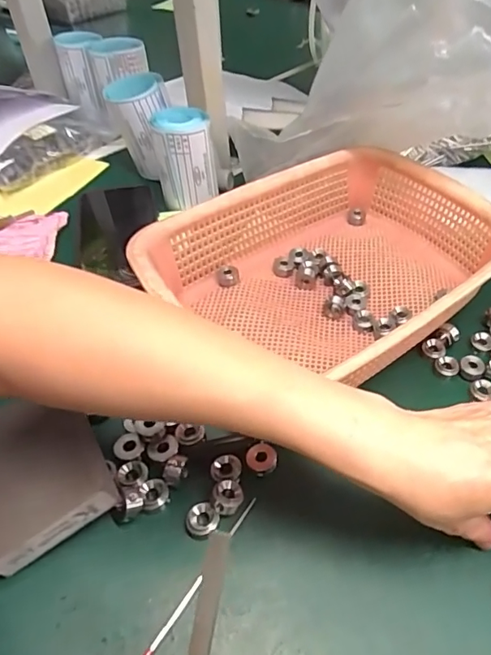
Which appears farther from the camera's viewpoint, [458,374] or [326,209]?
[326,209]

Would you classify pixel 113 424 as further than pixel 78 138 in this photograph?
No

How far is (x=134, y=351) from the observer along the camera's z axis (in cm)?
23.2

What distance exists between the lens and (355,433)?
229 mm

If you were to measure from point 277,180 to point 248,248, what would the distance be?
72 millimetres

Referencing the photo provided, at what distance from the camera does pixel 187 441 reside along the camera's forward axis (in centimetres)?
35.2

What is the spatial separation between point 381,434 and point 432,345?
0.19 m

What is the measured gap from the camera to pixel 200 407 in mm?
235

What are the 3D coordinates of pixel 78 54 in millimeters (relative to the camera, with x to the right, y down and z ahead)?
(-206, -354, 655)

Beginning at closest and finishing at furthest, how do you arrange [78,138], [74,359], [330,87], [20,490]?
1. [74,359]
2. [20,490]
3. [330,87]
4. [78,138]

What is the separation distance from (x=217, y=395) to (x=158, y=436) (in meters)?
0.13

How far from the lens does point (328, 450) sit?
0.751 feet

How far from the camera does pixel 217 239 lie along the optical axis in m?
0.46

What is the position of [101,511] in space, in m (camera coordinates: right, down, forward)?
(-0.079, 0.106, 0.311)

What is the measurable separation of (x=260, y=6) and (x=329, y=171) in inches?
34.06

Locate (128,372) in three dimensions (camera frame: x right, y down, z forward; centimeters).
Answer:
(-4.9, 1.9, 23.1)

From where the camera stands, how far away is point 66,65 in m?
0.68

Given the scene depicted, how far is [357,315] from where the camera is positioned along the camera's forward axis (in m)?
0.42

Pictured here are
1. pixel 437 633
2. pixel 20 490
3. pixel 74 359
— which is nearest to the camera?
pixel 74 359

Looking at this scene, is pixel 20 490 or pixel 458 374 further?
pixel 458 374

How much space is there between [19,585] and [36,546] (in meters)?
0.02

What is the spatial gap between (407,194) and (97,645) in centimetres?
43.6

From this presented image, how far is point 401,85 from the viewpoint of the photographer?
0.42 m
